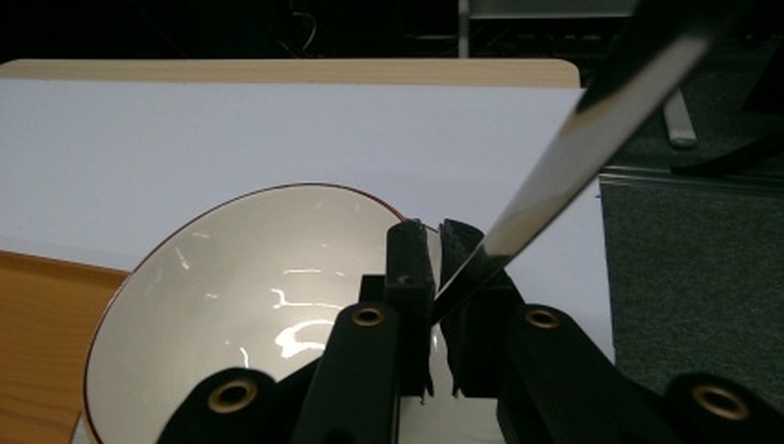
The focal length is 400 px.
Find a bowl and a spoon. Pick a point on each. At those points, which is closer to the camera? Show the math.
Bowl: at (230, 300), depth ≈ 17.5 cm
Spoon: at (675, 26), depth ≈ 3.0 cm
Compare the depths: 3.0 < 17.5
Closer to the camera: spoon
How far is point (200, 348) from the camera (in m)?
0.165
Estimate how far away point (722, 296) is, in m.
0.929
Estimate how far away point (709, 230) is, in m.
1.058
